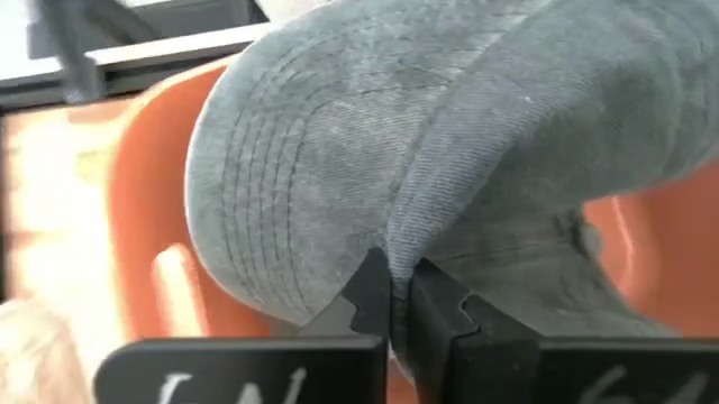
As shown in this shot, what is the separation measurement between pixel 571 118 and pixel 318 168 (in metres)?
0.071

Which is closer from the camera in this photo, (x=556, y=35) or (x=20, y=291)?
(x=556, y=35)

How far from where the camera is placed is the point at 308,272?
122 mm

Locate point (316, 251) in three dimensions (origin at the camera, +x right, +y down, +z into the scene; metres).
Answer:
(-0.015, 0.015, 0.120)

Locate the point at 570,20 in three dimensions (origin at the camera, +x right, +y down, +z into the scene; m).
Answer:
(0.055, -0.049, 0.096)

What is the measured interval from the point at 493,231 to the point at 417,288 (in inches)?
1.86

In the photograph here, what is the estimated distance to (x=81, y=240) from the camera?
0.275m

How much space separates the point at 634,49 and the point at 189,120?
0.165 m

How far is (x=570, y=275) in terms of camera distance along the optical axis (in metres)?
0.123

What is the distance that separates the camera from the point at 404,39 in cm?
10.4

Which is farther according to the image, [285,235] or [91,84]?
[91,84]

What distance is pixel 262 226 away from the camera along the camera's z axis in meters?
0.120

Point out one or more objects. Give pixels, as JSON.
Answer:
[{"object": "grey hat", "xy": [427, 146]}]

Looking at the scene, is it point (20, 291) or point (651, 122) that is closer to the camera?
point (651, 122)

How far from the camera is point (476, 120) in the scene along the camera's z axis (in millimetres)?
89

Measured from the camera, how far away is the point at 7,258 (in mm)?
282

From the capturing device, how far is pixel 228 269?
12.5cm

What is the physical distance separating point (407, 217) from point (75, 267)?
29.8cm
